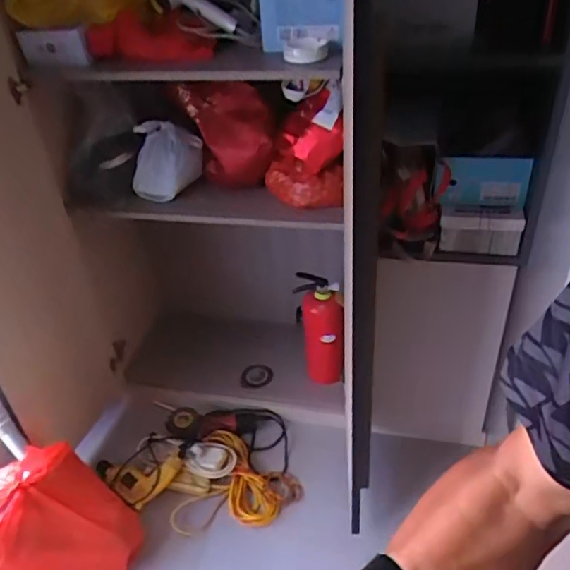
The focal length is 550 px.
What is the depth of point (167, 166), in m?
1.288
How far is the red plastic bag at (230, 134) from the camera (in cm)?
128.3
